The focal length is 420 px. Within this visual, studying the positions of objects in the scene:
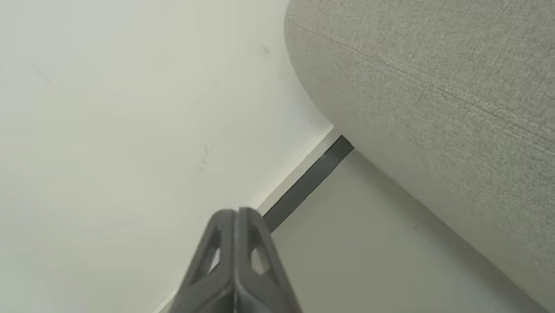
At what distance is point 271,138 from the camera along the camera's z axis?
0.704 m

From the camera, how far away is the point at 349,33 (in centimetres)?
37.1

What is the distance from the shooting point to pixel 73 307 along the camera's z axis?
699 millimetres

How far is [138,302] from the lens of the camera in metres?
0.740

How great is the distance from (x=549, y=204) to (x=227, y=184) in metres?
0.548

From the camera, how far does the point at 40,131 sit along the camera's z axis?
57.9 cm

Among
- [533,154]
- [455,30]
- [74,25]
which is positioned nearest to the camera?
[533,154]

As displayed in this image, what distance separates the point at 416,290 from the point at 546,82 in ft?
1.268

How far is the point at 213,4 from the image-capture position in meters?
0.597

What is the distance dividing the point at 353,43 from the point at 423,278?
1.089 ft

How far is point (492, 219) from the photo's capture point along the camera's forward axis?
0.817 feet

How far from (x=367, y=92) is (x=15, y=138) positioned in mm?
493

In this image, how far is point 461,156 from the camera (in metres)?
0.262

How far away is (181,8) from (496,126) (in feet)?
1.533

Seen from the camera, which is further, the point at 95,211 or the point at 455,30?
the point at 95,211

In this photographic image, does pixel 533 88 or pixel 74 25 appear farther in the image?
pixel 74 25

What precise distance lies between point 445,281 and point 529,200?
1.102ft

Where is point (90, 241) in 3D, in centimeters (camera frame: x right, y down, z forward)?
(-31.2, 13.9, 66.5)

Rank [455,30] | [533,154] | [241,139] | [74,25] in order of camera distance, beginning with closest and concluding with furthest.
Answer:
[533,154] < [455,30] < [74,25] < [241,139]

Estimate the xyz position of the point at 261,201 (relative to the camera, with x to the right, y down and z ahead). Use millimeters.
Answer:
(-29, 79, 739)

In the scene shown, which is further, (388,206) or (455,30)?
(388,206)

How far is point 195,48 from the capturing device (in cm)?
61.0

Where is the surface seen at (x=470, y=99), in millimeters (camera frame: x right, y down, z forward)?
(110, -32, 250)
